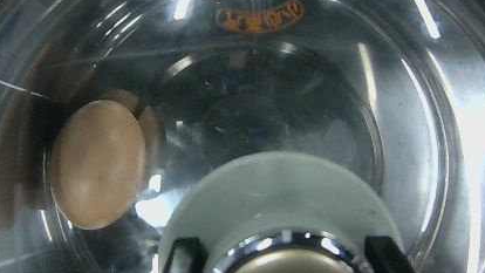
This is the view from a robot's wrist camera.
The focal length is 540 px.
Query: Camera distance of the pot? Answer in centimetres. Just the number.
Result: 25.6
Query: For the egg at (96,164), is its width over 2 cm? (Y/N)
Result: Y
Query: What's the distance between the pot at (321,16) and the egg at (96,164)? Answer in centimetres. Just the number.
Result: 12.2
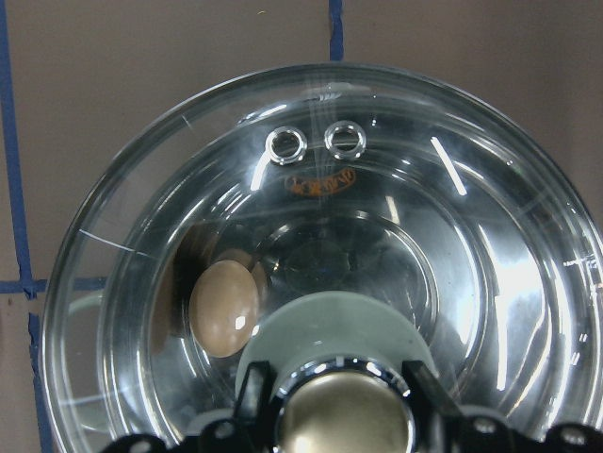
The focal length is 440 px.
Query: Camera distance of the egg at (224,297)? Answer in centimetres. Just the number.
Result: 25.6
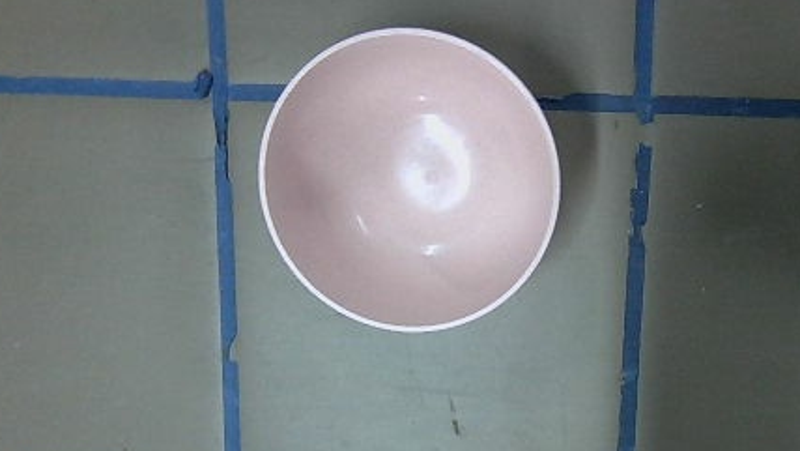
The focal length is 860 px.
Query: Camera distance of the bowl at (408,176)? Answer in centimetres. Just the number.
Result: 48.6
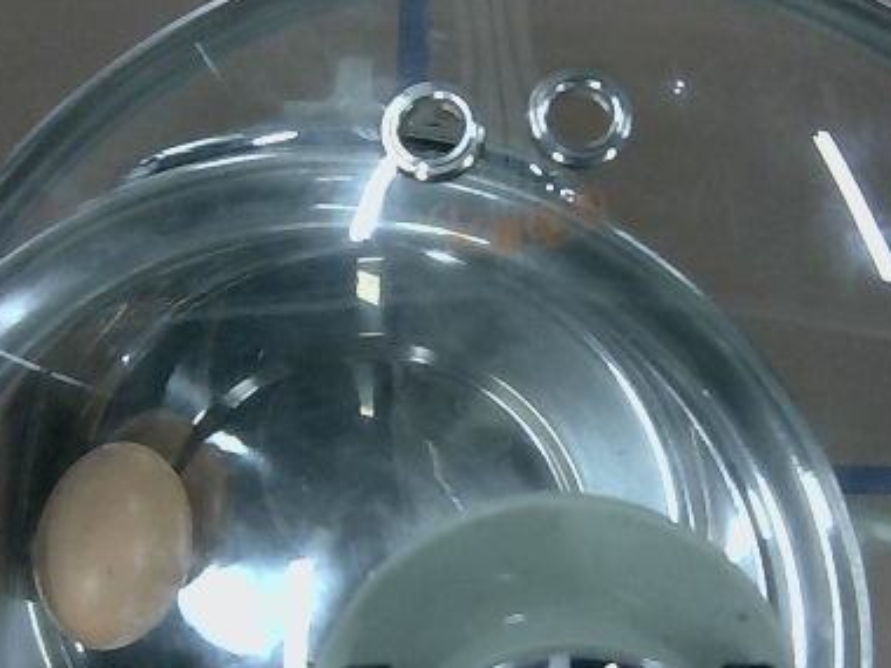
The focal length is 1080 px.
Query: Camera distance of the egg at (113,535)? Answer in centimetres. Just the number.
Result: 23.7
